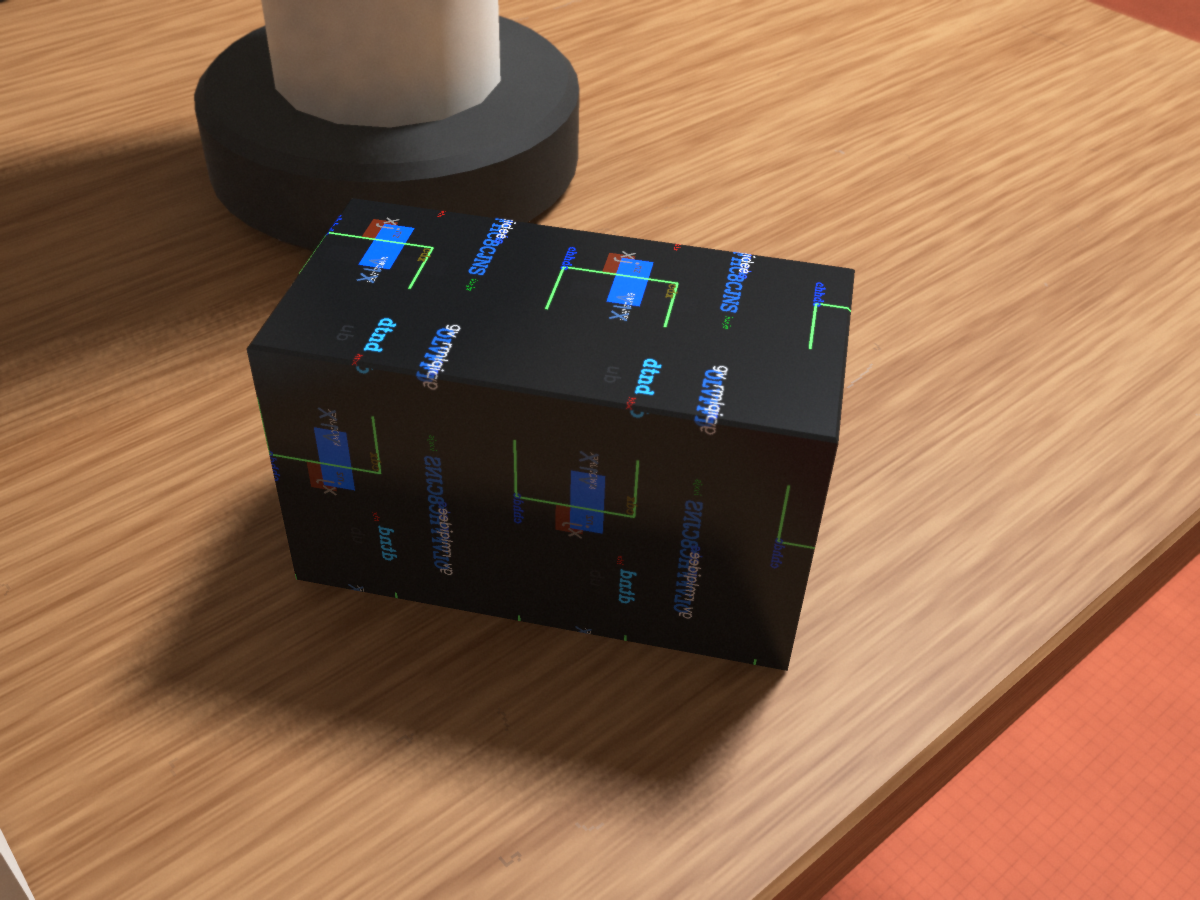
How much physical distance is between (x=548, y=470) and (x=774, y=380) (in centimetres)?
5.0

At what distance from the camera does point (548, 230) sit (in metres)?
0.278

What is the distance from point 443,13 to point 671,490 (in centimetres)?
20.2

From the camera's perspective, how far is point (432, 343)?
0.806 ft

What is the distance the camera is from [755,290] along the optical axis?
0.863 feet

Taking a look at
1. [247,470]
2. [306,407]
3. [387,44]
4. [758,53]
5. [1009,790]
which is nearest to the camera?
[306,407]

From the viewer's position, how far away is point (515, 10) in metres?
0.545

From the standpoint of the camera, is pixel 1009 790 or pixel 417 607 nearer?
pixel 417 607

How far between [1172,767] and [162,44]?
2.979 feet

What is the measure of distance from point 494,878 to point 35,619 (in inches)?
5.05

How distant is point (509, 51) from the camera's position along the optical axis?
1.422ft

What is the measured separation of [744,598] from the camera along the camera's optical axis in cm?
26.3

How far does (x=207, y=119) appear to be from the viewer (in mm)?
394

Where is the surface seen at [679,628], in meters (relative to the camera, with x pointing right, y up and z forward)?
(0.018, -0.041, 0.274)

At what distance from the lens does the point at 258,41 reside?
43.3 centimetres

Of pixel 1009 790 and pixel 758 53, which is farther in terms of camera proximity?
pixel 1009 790

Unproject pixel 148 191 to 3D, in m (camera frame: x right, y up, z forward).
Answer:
(-0.159, 0.091, 0.422)

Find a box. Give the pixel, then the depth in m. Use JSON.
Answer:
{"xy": [557, 425], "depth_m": 0.240}
